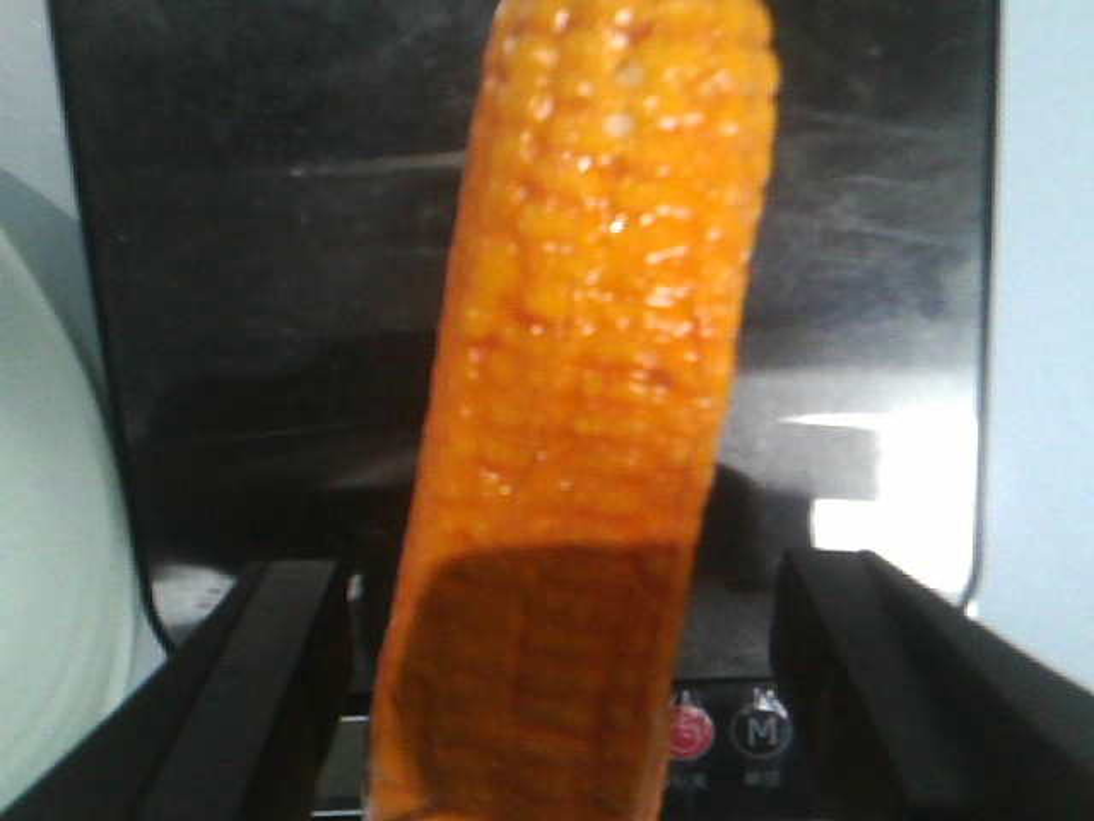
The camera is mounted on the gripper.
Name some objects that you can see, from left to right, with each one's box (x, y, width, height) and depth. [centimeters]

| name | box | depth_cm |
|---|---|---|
| white bowl | [0, 229, 140, 578] | 17.0 |
| black digital kitchen scale | [53, 0, 942, 819] | 12.8 |

